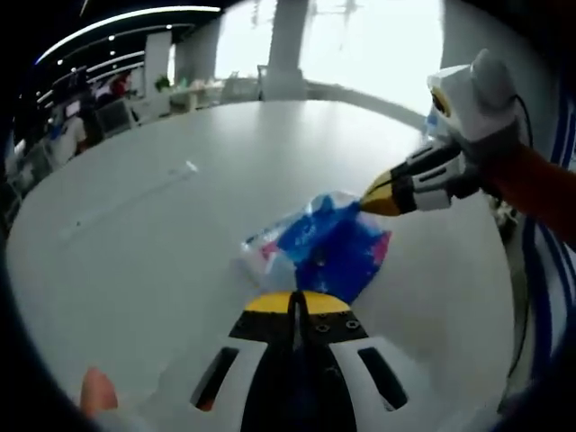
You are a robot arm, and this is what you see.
Depth reading at the point at <253, 116> (cm)?
63 cm.
Find the distance between the point at <253, 116> and the point at <256, 343>. In cm, please.
70 cm.
Okay, the point at <180, 229> versus the point at <288, 329>: which one's closer to the camera?
The point at <288, 329>.
Depth of the point at <383, 227> from the viewer (cm)?
23 cm.
Please report the distance between the lens and the point at <256, 343>. In cm, please.
6 cm.
What depth does the camera see the point at <157, 285> at (cm)?
13 cm.
How far is the point at <288, 329> away from the point at <289, 49> (cm)?
300 cm.
How far is the point at <289, 49> from me, looking through this camera (cm)?
196 cm.
